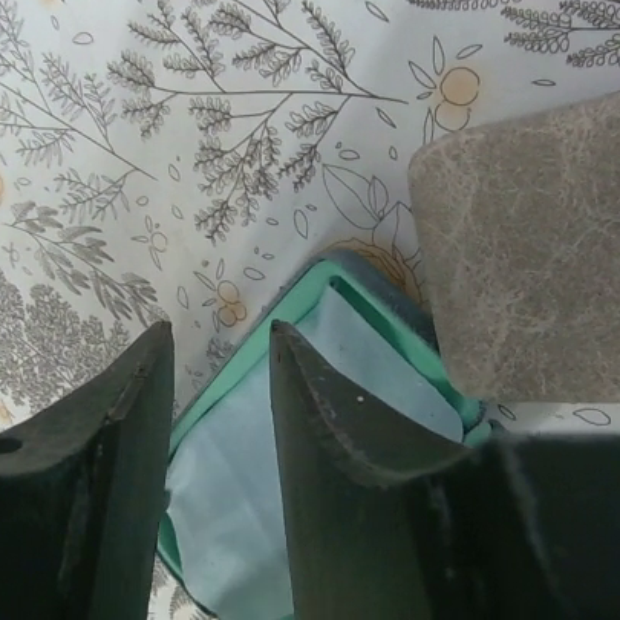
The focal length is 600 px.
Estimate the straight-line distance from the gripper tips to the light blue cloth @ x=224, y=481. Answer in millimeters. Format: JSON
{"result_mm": 105}
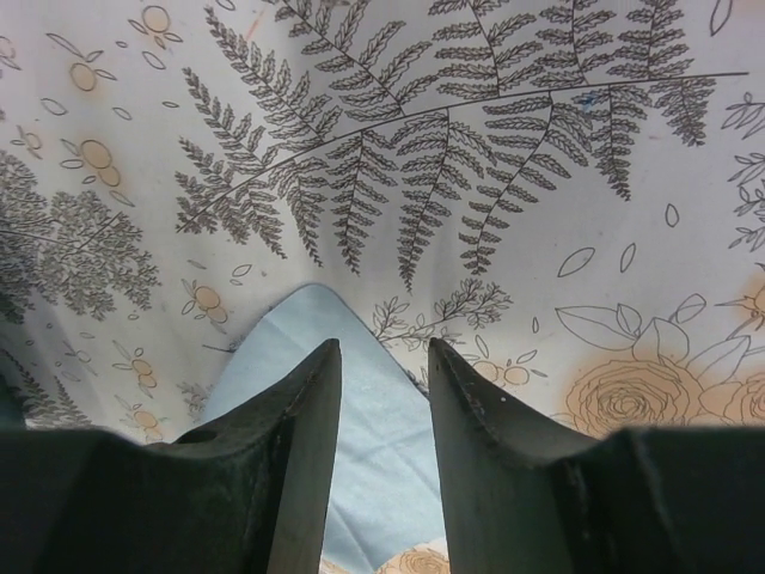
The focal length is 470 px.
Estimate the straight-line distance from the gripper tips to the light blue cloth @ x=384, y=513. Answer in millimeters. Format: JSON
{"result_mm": 110}
